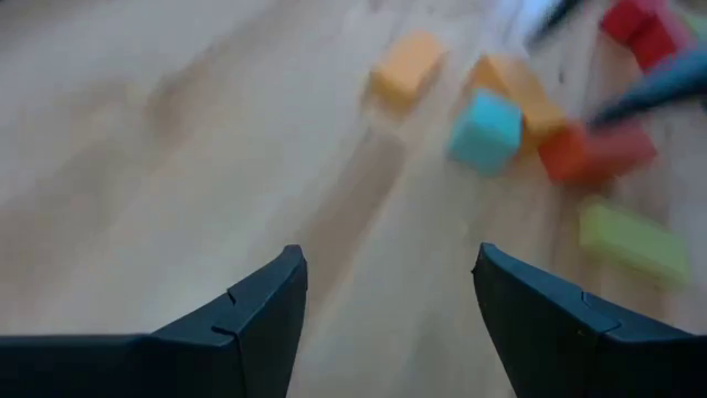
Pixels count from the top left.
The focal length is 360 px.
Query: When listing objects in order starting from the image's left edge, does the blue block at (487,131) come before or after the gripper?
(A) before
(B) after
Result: B
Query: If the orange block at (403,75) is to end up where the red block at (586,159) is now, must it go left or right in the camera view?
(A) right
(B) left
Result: A
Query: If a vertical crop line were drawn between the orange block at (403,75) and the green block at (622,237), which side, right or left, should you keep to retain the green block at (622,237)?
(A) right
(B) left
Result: A
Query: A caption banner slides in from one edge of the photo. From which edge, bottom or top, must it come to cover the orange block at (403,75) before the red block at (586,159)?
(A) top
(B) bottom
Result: A
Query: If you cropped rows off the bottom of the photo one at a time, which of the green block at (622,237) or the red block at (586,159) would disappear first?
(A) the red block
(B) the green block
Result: B
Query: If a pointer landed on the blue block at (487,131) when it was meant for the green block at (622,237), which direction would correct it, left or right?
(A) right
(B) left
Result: A
